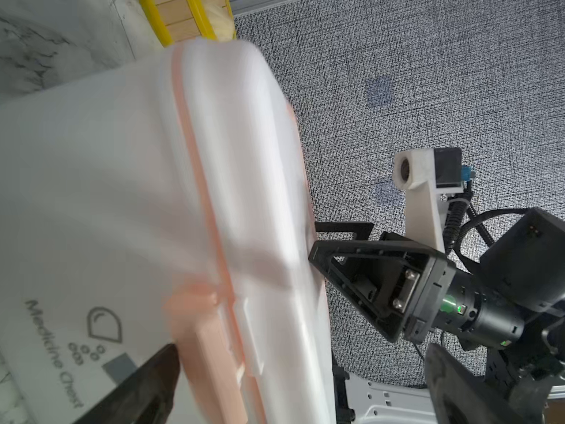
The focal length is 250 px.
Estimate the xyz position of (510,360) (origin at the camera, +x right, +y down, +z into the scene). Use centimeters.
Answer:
(21.2, 12.9, 21.2)

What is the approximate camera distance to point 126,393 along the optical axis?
0.229 feet

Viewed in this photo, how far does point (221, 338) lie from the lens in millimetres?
90

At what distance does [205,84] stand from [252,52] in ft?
0.065

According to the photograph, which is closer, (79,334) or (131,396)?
(131,396)

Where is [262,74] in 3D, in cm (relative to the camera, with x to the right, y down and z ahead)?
(-0.7, -4.4, 8.6)

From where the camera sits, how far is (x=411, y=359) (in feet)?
2.011

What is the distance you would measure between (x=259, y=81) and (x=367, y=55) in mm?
650

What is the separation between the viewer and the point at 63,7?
0.191 m

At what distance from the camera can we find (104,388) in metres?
0.120

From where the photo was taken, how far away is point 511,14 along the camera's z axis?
0.546 m

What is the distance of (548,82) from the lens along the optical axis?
0.537 m

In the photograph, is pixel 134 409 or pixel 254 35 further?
pixel 254 35

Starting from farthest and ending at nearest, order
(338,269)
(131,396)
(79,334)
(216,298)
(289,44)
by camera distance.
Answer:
(289,44) → (338,269) → (79,334) → (216,298) → (131,396)

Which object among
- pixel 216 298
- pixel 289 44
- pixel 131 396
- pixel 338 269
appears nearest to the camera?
pixel 131 396

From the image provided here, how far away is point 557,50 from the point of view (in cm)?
53.2

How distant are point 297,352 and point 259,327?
0.83 inches

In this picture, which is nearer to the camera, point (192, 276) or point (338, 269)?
point (192, 276)

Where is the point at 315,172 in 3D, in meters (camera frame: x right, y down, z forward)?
(0.090, -0.096, 0.636)

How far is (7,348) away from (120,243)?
3.25 inches

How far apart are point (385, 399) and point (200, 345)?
370 mm

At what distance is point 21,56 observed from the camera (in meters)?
0.159
